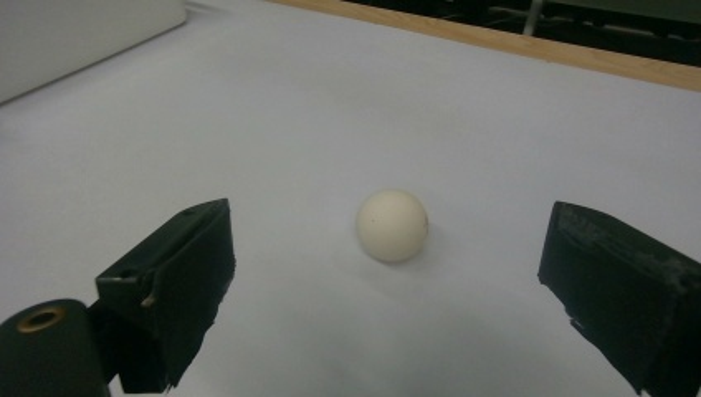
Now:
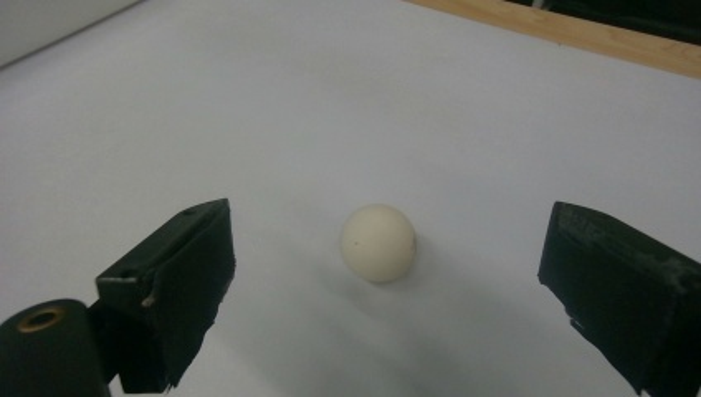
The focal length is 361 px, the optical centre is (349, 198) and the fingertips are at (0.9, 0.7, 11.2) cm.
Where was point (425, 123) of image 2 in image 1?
[429, 129]
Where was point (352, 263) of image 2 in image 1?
[368, 243]
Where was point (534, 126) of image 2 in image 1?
[532, 131]
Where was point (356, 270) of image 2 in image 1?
[370, 251]
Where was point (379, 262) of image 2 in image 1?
[395, 238]
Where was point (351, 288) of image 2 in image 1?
[363, 270]
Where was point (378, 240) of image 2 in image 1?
[393, 218]
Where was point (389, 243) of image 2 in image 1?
[404, 221]
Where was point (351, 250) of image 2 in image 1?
[367, 228]
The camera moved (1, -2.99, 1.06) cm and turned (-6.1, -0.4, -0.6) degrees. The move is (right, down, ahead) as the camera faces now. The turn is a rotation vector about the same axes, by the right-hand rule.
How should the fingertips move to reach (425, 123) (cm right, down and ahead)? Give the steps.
In image 1: (429, 129)
Lens distortion: small
With the camera's turn undone = (429, 129) rotated by (6.1, 0.4, 0.6) degrees = (435, 89)
Disparity in y = 89 - 123 = -34 px
Pixels from centre = 89 - 198 = -109 px
Depth = (focal length * move down - pixels from centre * move ahead) / disparity = (361 * (-2.99) - (-109) * 1.06) / (-34) = (-1079.39 - (-115.54)) / (-34) = -963.85 / (-34) = 28.3 cm
Right of the camera = (x - centre x) * depth / focal length = (425 - 349) * 28.3 / 361 = 6.0 cm
Down from the camera = (y - centre y) * depth / focal length = (123 - 198) * 28.3 / 361 = -5.9 cm
From the fingertips = (right, down, depth) - fingertips = (6.0, -5.9, 28.3) - (0.9, 0.7, 11.2) = (5.1, -6.6, 17.1) cm
Would the fingertips close on that exact spot? no
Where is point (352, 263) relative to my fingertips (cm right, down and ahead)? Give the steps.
In image 1: (368, 243)
Lens distortion: small
With the camera's turn undone = (368, 243) rotated by (6.1, 0.4, 0.6) degrees = (370, 205)
Disparity in y = 205 - 263 = -58 px
Pixels from centre = 205 - 198 = 7 px
Depth = (focal length * move down - pixels from centre * move ahead) / disparity = (361 * (-2.99) - 7 * 1.06) / (-58) = (-1079.39 - 7.42) / (-58) = -1086.81 / (-58) = 18.7 cm
Right of the camera = (x - centre x) * depth / focal length = (352 - 349) * 18.7 / 361 = 0.2 cm
Down from the camera = (y - centre y) * depth / focal length = (263 - 198) * 18.7 / 361 = 3.4 cm
From the fingertips = (right, down, depth) - fingertips = (0.2, 3.4, 18.7) - (0.9, 0.7, 11.2) = (-0.7, 2.7, 7.5) cm
Would the fingertips close on that exact spot? no
